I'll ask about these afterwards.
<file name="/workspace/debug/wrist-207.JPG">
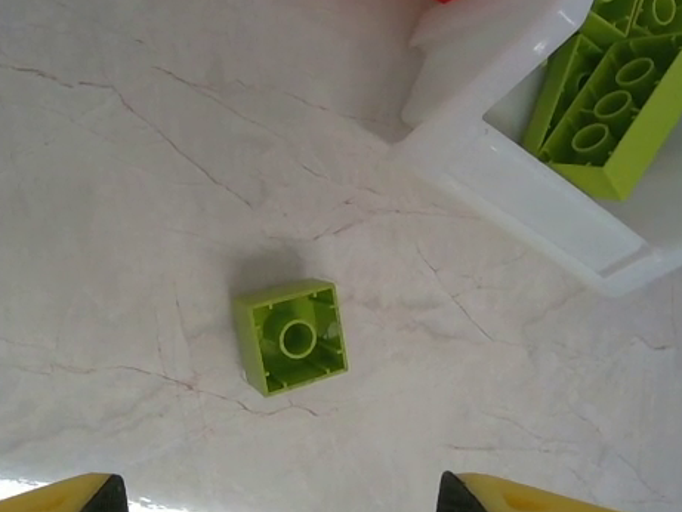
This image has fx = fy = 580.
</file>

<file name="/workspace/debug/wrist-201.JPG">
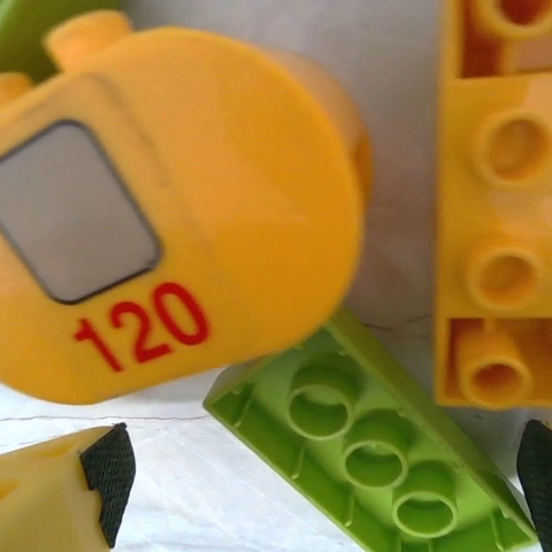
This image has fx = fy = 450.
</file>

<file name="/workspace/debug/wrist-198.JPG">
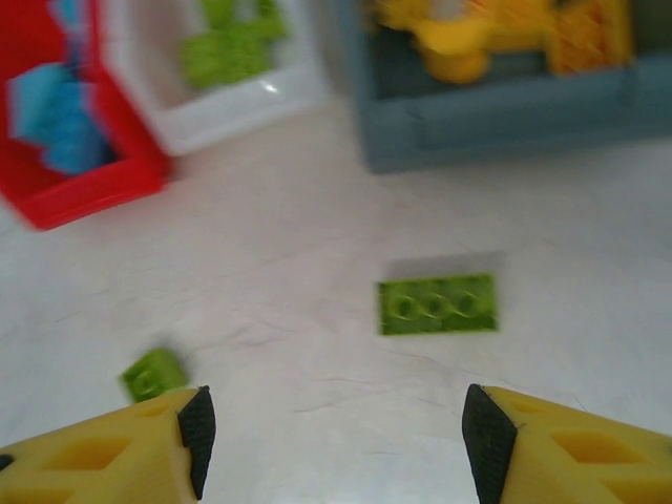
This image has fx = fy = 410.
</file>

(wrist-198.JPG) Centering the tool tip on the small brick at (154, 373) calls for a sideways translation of 11.9 centimeters left.
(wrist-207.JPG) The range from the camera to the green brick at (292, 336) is 19.9 centimeters.
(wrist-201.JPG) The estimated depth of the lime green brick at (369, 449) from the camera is 9.3 centimeters.
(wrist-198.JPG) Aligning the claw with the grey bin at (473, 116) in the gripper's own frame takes 6.6 centimeters right and 4.5 centimeters up.
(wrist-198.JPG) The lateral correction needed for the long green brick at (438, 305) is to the right.
